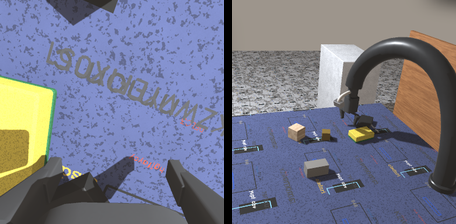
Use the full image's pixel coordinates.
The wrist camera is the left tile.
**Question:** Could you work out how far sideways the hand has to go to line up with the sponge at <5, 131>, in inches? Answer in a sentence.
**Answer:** Taken left-right from the claw, the sponge at <5, 131> is located 2.9 inches left.

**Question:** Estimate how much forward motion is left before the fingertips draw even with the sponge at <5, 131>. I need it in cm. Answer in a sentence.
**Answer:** Along the gripper's pointing direction, the sponge at <5, 131> lies ahead of the fingertips by 0.9 centimetres.

